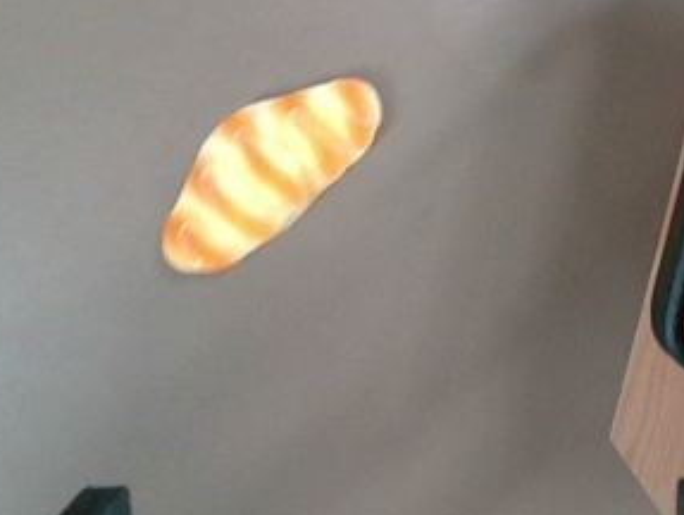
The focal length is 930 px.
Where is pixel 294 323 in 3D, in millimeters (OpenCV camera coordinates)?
(-25, 36, 534)

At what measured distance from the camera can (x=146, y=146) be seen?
1.684 ft

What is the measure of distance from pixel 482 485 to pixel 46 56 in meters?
0.34

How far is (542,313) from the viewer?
1.746 ft

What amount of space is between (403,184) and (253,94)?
0.315 ft

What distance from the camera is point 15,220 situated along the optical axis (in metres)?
0.52

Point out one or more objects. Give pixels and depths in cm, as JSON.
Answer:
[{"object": "roll", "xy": [272, 170], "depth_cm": 48.3}]

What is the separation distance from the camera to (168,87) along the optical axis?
0.51 m

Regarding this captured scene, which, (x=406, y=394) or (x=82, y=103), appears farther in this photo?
(x=406, y=394)

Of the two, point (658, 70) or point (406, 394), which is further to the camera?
point (406, 394)

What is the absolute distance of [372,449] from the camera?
0.55m

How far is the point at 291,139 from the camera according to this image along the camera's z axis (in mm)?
482

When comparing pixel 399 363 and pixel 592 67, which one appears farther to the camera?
pixel 399 363

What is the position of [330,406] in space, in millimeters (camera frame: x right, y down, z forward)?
(-5, 84, 544)

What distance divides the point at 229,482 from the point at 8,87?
0.25 metres

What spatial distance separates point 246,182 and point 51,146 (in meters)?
0.11

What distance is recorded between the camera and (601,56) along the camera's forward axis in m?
0.50

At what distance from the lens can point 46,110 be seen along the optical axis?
1.671ft
